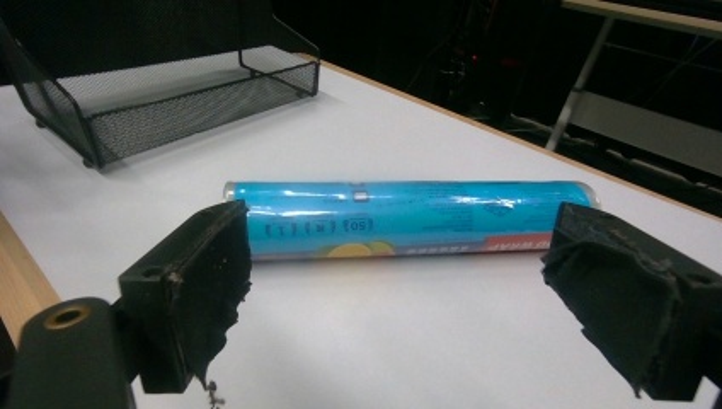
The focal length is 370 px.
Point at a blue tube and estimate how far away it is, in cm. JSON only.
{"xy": [314, 218], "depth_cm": 26.3}
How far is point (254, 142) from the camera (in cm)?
43.8
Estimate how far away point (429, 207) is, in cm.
27.9
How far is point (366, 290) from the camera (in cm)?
28.1
